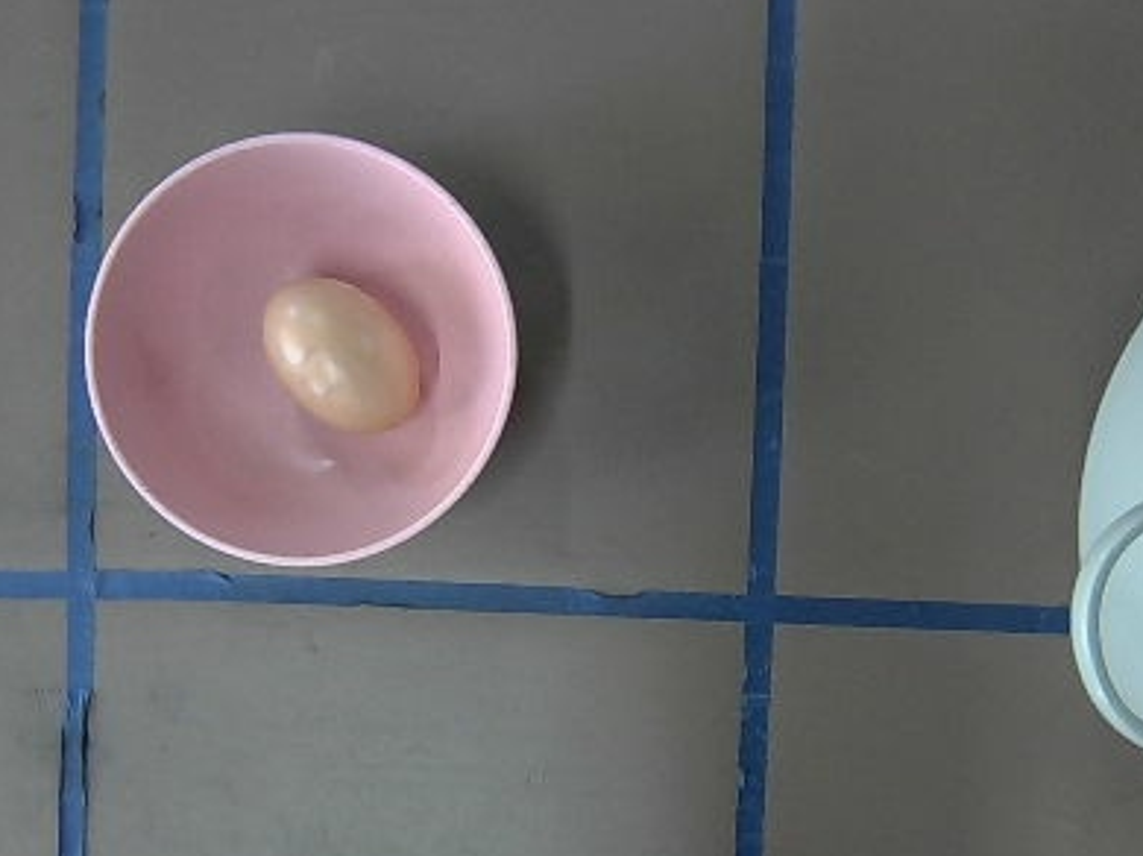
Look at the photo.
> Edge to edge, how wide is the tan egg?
Roughly 2.3in.
